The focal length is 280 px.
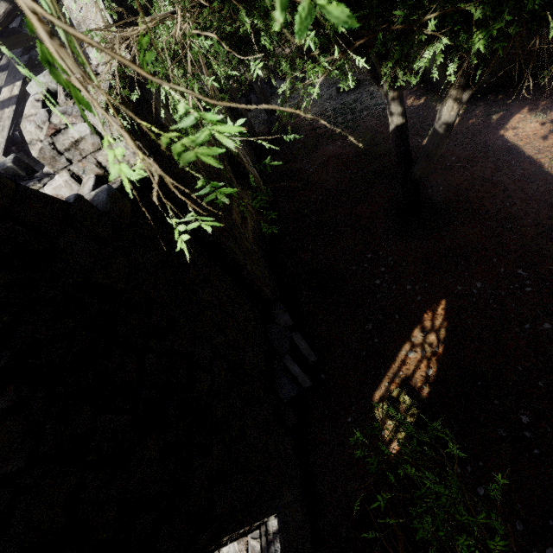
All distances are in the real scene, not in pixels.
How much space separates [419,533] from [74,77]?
1.97 m

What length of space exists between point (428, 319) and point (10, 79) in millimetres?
12670

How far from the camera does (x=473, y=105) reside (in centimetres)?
988

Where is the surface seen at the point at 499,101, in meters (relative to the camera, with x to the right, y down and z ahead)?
(7.64, -5.98, 9.45)

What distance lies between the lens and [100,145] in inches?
140

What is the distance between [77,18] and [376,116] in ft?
35.6

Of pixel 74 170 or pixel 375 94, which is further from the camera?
pixel 375 94

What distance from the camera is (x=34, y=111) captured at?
141 inches

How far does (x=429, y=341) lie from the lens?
633 cm

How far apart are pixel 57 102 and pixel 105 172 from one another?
1207 millimetres

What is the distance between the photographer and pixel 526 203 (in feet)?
23.3

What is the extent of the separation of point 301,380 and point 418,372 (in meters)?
2.58

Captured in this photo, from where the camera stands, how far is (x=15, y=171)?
4484 millimetres

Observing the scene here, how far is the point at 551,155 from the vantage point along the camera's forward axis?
7480mm

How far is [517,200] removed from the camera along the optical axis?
23.9 feet

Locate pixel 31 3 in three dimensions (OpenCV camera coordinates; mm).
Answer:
(-367, -408, 414)

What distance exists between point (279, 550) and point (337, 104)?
645 inches

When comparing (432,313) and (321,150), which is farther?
(321,150)

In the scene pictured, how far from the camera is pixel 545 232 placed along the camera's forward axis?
21.4 ft

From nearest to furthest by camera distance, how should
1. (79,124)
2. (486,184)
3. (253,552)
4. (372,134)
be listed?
(79,124) → (253,552) → (486,184) → (372,134)

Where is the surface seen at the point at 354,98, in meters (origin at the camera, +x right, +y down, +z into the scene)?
(3.84, -8.71, 13.57)

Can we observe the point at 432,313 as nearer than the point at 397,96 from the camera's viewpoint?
No

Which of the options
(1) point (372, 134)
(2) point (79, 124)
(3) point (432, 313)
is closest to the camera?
(2) point (79, 124)
